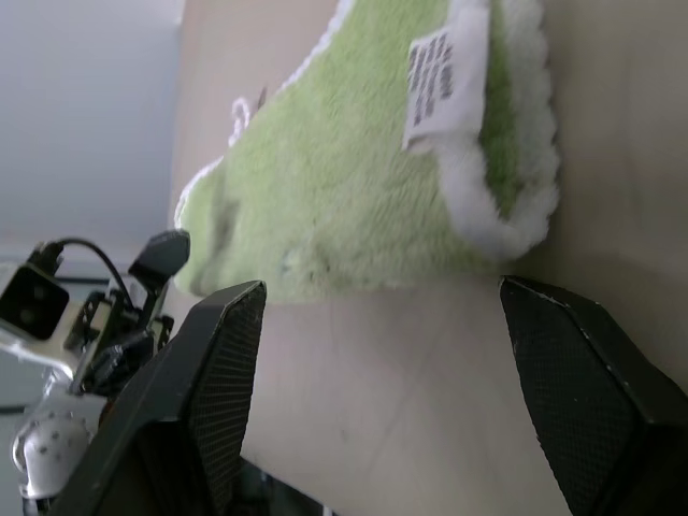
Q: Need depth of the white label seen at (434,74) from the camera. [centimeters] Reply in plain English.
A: Maybe 9.3 cm.
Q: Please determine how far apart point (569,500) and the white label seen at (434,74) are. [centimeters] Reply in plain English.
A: It's about 8.6 cm.
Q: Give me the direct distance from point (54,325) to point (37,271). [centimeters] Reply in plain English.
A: roughly 3.6 cm
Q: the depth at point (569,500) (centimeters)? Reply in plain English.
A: Looks like 7.1 cm.
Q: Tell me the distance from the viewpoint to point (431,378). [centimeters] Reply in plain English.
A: Estimated at 11.7 cm.
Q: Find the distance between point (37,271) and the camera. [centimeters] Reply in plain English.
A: It's roughly 26.6 cm from the lens.
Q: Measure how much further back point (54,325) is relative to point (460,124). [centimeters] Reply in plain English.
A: Around 17.5 cm deeper.
